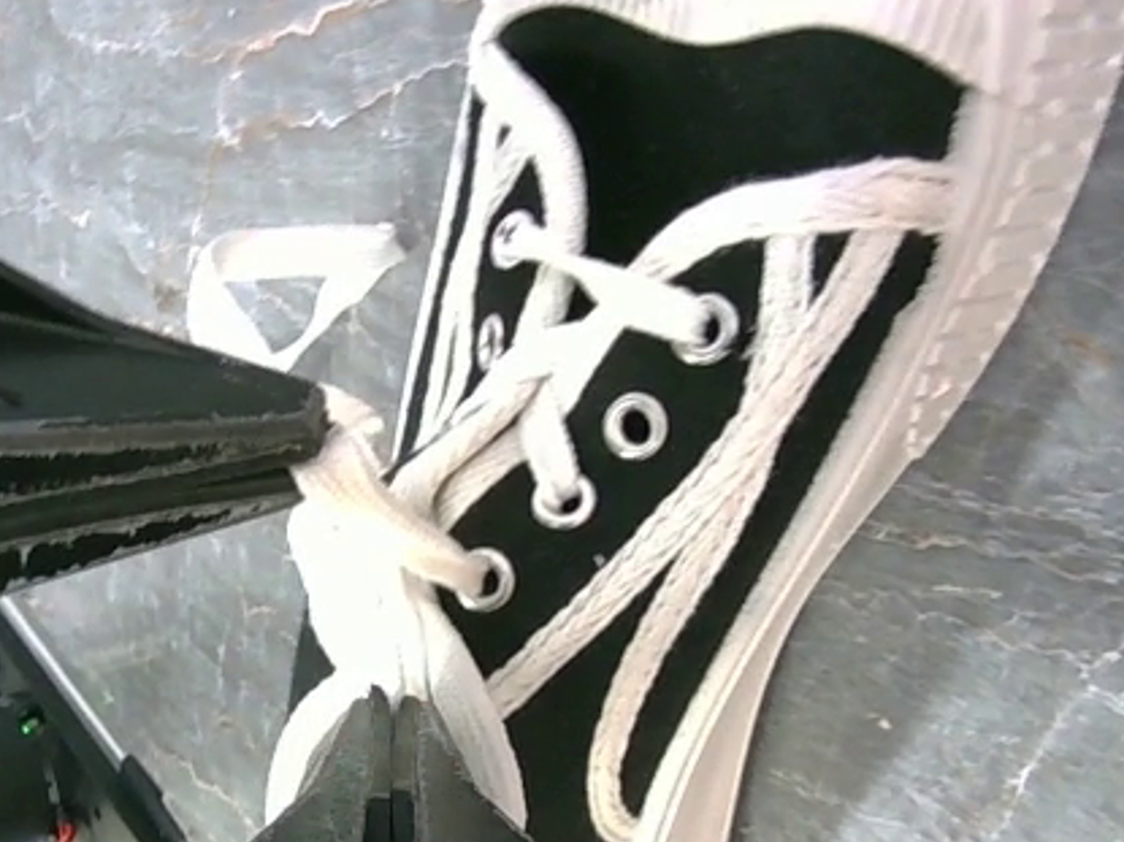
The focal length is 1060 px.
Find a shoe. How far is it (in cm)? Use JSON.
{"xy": [770, 158], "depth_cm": 12.9}
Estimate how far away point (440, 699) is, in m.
0.140
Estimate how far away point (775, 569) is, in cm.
14.3
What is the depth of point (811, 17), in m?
0.123
